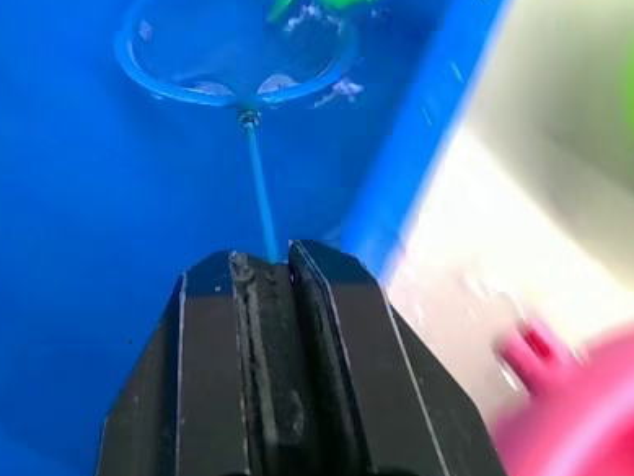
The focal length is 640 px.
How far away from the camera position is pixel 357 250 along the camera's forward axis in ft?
0.377

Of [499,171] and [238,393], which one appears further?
[499,171]

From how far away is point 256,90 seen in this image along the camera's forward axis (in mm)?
186

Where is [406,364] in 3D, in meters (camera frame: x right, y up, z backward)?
(0.009, -0.012, -0.065)

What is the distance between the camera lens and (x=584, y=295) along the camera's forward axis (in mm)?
199

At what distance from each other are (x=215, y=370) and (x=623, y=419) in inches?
3.32

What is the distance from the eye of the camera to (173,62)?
18.9 centimetres

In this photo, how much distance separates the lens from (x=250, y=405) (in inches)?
2.40

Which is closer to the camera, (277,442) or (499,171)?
(277,442)

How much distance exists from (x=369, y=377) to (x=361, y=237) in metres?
0.055

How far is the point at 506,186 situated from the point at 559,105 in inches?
1.37

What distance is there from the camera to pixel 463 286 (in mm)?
199

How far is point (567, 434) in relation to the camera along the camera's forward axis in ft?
0.359

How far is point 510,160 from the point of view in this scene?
0.698 ft

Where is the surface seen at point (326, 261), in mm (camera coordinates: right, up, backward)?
(1, -3, -78)

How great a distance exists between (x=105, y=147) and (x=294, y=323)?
0.413 feet

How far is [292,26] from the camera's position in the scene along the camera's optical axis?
7.62 inches

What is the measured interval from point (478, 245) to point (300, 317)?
13.9 centimetres

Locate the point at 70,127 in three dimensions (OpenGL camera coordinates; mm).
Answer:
(-73, 33, -181)
